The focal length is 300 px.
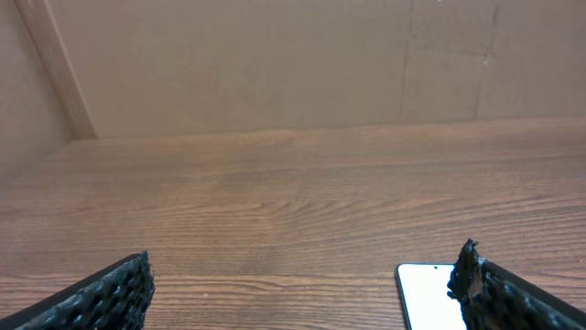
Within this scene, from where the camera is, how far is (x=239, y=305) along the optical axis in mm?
280

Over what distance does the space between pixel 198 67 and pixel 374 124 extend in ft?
1.215

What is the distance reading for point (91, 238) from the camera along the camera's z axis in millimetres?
381

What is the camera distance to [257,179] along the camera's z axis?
0.469m

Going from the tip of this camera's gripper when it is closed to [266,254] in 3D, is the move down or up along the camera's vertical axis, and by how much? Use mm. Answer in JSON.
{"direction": "down", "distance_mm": 65}

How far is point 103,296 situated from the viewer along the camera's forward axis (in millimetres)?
66

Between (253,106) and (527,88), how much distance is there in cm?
53.4

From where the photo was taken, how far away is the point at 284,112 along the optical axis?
2.012 ft

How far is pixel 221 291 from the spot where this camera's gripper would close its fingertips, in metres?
0.232

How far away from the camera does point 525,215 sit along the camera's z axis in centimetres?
34.8

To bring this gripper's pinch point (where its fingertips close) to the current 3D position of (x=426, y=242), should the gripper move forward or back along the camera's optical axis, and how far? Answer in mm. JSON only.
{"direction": "forward", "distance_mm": 231}

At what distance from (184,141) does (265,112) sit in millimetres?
181

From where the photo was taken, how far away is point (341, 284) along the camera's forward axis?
0.951ft

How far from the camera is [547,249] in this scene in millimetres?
303

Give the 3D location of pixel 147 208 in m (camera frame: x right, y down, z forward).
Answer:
(-0.211, 0.062, 0.427)

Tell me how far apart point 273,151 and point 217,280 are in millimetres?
280

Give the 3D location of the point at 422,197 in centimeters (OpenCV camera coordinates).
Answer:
(17.1, 4.2, 39.3)

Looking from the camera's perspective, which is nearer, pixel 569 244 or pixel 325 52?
pixel 569 244

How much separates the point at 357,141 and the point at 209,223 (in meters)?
0.306

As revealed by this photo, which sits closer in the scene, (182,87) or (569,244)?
(569,244)

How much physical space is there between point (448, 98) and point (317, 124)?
262 millimetres

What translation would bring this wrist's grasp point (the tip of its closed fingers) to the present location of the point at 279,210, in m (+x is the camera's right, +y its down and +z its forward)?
(-0.018, 0.026, 0.301)

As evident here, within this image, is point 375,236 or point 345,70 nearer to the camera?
point 375,236

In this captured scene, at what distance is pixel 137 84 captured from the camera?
602mm

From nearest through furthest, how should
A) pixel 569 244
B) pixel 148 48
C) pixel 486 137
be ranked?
pixel 569 244
pixel 486 137
pixel 148 48

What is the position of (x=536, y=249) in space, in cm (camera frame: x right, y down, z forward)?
(25.1, 8.7, 30.4)

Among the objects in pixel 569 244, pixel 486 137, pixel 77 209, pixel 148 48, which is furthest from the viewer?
pixel 148 48
